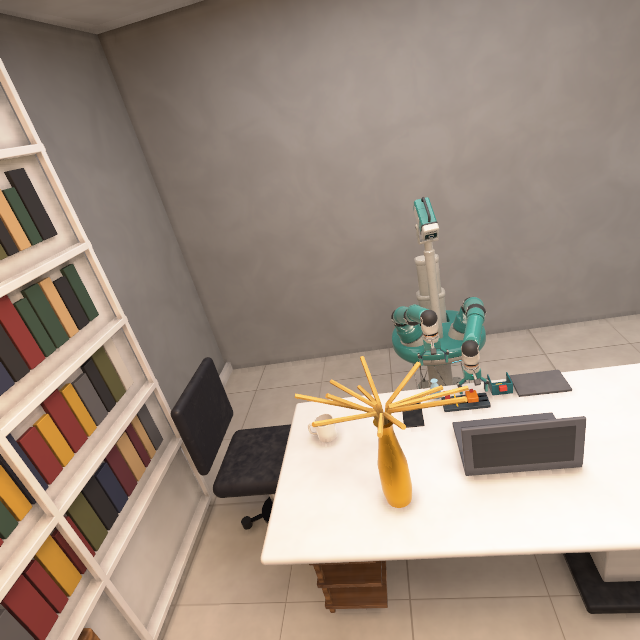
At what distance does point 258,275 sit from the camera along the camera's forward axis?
366.8 cm

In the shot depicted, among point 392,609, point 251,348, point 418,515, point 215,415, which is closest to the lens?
point 418,515

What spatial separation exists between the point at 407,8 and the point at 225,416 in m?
2.767

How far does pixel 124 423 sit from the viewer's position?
2.013 meters

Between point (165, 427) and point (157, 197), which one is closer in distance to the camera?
point (165, 427)

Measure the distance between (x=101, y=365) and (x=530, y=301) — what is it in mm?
3211

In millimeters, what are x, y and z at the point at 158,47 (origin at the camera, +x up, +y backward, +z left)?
(1891, -2930, 1121)

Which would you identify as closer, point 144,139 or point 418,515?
point 418,515

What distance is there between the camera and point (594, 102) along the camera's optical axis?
2.828 metres

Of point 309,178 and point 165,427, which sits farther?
point 309,178

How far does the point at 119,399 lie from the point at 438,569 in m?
1.755

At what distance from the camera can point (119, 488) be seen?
6.467 ft

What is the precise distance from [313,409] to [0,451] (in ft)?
4.125

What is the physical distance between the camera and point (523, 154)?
3018mm

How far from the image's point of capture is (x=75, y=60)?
8.751ft

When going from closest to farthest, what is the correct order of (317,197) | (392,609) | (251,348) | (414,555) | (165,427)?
(414,555) < (392,609) < (165,427) < (317,197) < (251,348)

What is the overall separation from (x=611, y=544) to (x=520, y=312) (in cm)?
258.3

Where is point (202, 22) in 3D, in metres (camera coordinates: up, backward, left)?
(1.998, -2.836, 0.789)

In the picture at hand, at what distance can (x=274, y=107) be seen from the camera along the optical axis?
303.5 cm

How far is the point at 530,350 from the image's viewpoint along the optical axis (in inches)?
133.25

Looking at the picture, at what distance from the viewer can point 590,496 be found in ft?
4.580

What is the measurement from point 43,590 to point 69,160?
219.3 centimetres

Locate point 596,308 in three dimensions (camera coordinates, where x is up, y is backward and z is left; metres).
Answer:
(0.095, -3.504, -2.295)
